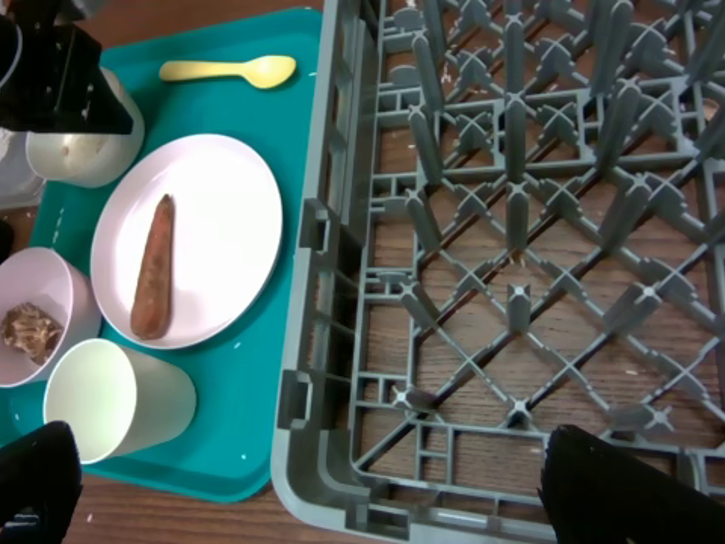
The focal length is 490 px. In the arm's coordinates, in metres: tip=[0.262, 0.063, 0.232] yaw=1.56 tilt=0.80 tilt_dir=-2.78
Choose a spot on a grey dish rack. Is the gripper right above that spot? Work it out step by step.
Grey dish rack: at (558, 106)
Spot straight below the gripper: (440, 431)
Error right in the picture ≈ 0.094 m
Error up in the picture ≈ 0.215 m
Picture right, in the arm's axes = (cos(yaw), sin(yaw)) = (cos(1.56), sin(1.56)) = (0.011, 1.000)
Picture up, in the arm's axes = (-sin(yaw), cos(yaw)) = (-1.000, 0.011)
Move = error right · picture right + error up · picture up = 0.094 · (0.011, 1.000) + 0.215 · (-1.000, 0.011) = (-0.214, 0.096) m
New position = tip + move = (0.262, 0.063) + (-0.214, 0.096) = (0.048, 0.159) m
Distance to move = √((-0.214)² + 0.096²) = 0.235 m
Lined up (within 0.02 m)? 0.235 ≥ 0.02, so no
